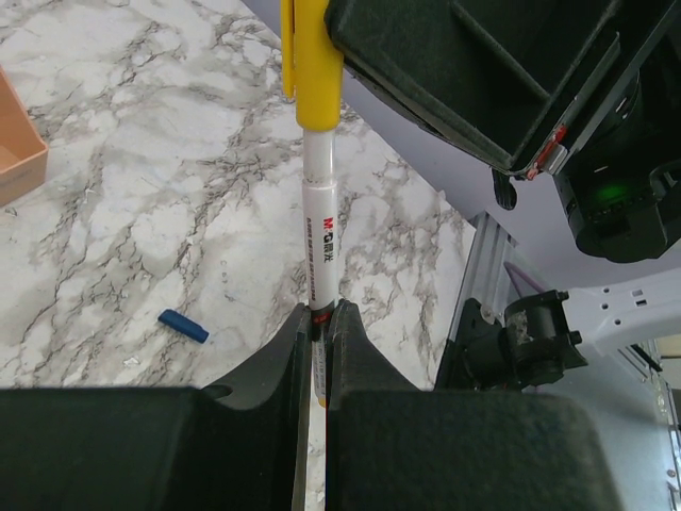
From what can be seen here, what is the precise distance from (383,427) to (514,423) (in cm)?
1.0

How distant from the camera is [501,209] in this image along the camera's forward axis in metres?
0.72

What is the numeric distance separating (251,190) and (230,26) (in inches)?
10.69

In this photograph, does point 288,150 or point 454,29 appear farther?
point 288,150

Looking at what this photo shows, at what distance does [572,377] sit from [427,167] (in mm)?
420

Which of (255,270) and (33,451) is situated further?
(255,270)

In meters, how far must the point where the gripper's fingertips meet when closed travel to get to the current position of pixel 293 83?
0.08

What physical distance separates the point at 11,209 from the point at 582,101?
37.3 centimetres

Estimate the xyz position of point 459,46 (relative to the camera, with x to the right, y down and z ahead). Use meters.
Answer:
(0.030, -0.056, 0.109)

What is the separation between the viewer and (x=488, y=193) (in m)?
0.71

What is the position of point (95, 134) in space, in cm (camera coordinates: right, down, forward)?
(-22.8, -11.6, 37.8)

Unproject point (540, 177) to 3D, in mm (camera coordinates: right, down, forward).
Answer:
(312, -134, 662)

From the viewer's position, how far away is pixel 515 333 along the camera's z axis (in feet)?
1.49

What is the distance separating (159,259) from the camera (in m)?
0.36

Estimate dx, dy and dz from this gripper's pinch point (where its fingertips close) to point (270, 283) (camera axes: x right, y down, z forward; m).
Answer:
(-0.066, 0.004, 0.268)

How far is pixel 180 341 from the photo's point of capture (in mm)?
341

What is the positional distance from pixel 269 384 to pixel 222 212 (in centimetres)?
36.8

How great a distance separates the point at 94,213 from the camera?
34.5 centimetres

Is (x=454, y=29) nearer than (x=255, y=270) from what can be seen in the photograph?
Yes

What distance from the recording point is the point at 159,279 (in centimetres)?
35.3

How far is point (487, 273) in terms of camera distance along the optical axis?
26.07 inches

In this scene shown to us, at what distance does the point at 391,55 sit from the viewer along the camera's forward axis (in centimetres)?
9.6

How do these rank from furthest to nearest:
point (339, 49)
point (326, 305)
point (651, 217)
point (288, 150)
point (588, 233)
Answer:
point (288, 150) → point (588, 233) → point (651, 217) → point (326, 305) → point (339, 49)

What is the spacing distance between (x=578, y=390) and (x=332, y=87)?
72.8 centimetres

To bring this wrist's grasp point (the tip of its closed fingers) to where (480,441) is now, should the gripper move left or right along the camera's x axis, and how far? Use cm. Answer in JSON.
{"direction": "right", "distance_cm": 1.8}

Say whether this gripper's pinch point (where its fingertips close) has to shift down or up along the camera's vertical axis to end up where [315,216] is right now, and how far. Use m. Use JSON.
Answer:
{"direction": "up", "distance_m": 0.031}

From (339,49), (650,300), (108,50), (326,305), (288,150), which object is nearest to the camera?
(339,49)
